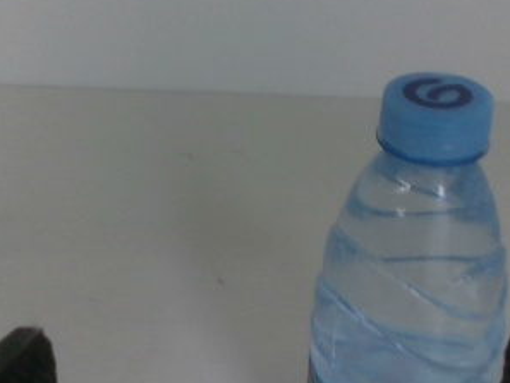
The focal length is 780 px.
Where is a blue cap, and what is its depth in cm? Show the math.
Location: (437, 105)
Endpoints: (381, 113), (489, 124)
Size in pixels = sqrt((489 - 381)**2 + (124 - 113)**2) = 109 px
Actual size ~ 2.8 cm
Depth = focal length * actual size / size in pixels = 780 * 2.8 / 109 = 20.0 cm
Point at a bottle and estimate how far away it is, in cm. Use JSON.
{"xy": [409, 334], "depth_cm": 23.2}
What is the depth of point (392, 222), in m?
0.219
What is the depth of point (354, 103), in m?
0.557
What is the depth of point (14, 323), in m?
0.365
